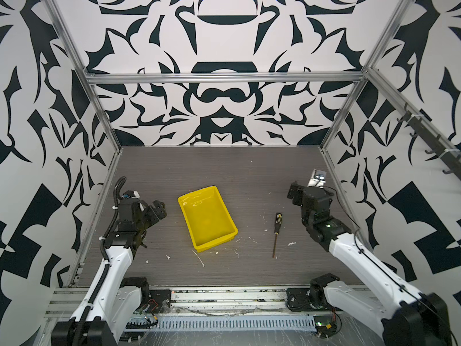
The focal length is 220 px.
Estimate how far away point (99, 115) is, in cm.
109.1
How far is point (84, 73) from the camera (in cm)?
92.4
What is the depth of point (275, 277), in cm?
80.7
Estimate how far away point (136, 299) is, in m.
0.626
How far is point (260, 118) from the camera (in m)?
1.147
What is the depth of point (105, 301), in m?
0.442
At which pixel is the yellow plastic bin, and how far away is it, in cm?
(209, 222), 95.5 cm
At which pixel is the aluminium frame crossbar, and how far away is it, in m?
(86, 77), 0.935 m
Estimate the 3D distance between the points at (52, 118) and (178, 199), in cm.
54.7
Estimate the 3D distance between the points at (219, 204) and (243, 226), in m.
0.140
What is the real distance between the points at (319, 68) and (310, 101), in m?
0.162
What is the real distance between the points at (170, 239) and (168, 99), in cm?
64.3
